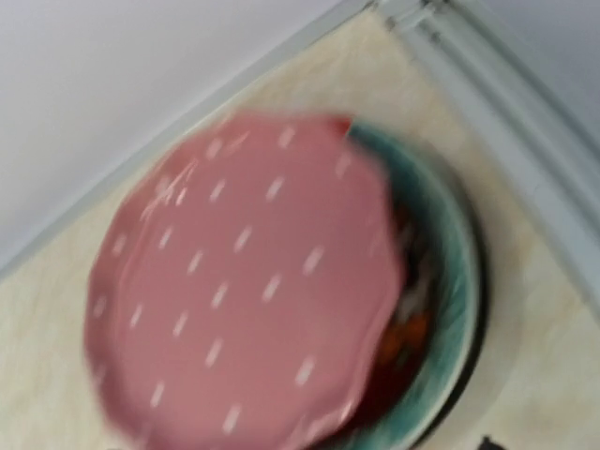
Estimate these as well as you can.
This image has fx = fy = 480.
Operator: Can you tell me which is farther away, the spot at x=577, y=285 or the spot at x=148, y=183? Answer in a sentence.
Robot: Of the spot at x=577, y=285 and the spot at x=148, y=183, the one sitting further away is the spot at x=148, y=183.
Operator: Can you tell me which is farther away, the spot at x=460, y=180 or the spot at x=452, y=254? Answer in a sentence.
Robot: Of the spot at x=460, y=180 and the spot at x=452, y=254, the one sitting further away is the spot at x=460, y=180.
Operator: Along the viewing direction, how far away is the spot at x=591, y=119? Answer in a sentence.
Robot: The spot at x=591, y=119 sits 24.4 cm from the camera.
Operator: Depth reading at the spot at x=581, y=127? Answer in a sentence.
Robot: From where the picture was taken, the spot at x=581, y=127 is about 24.7 cm away.
